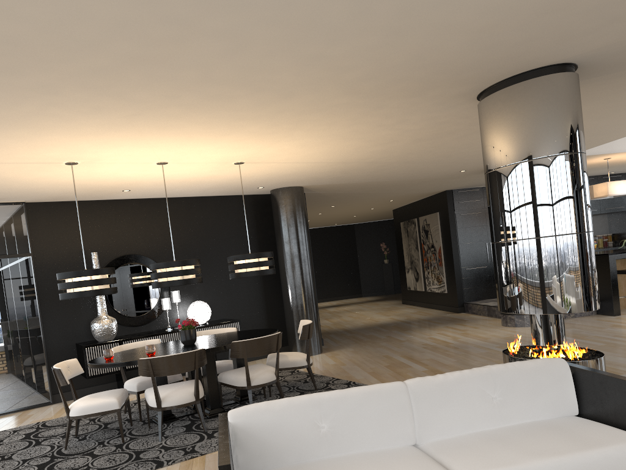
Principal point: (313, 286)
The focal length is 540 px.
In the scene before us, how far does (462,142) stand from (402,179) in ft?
8.96

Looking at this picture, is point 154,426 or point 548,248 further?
point 154,426

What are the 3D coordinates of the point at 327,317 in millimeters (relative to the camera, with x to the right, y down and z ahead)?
(399, 813, 14385)

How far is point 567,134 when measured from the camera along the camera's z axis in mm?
3981

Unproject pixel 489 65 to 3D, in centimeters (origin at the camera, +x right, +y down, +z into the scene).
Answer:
(126, -157, 383)

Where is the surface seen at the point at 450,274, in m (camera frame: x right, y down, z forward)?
(3.11, -0.28, 12.17)

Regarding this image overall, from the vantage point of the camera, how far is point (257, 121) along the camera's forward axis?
4572 millimetres

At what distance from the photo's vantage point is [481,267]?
39.5 feet

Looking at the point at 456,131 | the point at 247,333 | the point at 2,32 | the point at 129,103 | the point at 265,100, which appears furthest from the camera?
the point at 247,333

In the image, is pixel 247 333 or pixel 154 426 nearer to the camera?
pixel 154 426

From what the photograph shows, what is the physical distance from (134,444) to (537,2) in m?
4.64

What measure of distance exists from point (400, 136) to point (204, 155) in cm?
210

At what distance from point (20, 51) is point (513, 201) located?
3459 mm

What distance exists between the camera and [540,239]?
4120 mm

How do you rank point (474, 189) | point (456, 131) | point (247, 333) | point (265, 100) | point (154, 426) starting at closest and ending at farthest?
1. point (265, 100)
2. point (154, 426)
3. point (456, 131)
4. point (247, 333)
5. point (474, 189)

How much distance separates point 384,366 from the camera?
722 cm

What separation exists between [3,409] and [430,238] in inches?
374

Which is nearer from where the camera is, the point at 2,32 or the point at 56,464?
the point at 2,32

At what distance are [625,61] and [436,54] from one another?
1.71m

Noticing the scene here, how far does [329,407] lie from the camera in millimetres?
2811

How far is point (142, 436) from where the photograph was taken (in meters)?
5.25

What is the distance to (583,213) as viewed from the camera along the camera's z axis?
4018mm

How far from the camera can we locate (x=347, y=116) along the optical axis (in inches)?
187
